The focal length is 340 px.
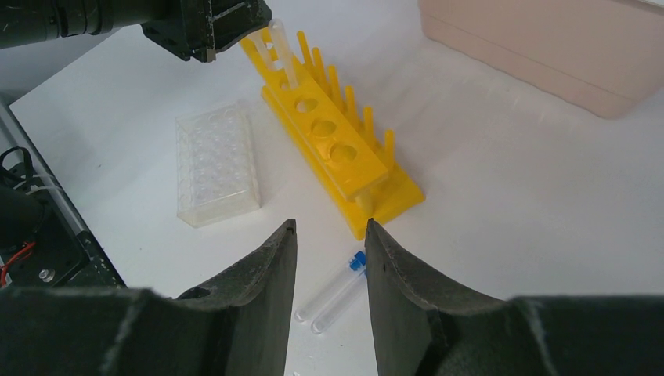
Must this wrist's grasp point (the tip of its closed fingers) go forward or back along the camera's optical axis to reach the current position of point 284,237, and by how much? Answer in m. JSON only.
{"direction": "back", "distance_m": 0.032}

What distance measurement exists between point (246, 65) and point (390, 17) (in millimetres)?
210

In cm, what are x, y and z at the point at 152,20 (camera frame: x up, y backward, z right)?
(10.1, -20.1, -11.0)

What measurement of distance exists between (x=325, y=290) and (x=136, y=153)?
11.94 inches

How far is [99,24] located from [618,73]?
1.280ft

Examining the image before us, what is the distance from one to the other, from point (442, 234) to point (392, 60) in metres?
0.23

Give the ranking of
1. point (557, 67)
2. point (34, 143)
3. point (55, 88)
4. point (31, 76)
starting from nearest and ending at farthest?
1. point (557, 67)
2. point (34, 143)
3. point (55, 88)
4. point (31, 76)

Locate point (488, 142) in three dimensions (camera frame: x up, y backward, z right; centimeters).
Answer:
(4.8, -35.2, 16.1)

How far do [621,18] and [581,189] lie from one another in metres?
0.14

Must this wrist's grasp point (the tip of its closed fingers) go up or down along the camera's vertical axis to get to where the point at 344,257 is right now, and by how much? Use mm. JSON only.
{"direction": "down", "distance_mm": 49}

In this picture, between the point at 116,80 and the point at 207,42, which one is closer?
the point at 207,42

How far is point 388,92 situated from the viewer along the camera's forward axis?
1.325 ft

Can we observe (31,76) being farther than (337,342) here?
Yes

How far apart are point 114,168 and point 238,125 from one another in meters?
0.17

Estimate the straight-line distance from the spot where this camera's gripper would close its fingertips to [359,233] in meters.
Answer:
0.17

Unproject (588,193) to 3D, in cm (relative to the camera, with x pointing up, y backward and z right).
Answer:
(-0.5, -31.0, 23.6)

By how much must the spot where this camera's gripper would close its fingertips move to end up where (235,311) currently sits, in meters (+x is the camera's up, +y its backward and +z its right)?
(-0.003, 0.096, -0.014)

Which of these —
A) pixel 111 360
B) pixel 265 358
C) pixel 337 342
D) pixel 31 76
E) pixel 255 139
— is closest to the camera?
pixel 111 360

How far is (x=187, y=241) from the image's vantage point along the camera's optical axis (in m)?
0.36

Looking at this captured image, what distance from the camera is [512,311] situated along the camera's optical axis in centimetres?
3.5

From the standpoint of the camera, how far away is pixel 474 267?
0.30 m

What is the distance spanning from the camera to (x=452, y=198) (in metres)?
0.33

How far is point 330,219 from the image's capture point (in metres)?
0.34

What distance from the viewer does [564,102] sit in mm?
358

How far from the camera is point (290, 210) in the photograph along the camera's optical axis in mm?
353

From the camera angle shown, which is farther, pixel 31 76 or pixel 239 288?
pixel 31 76

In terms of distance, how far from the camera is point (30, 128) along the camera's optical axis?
480 millimetres
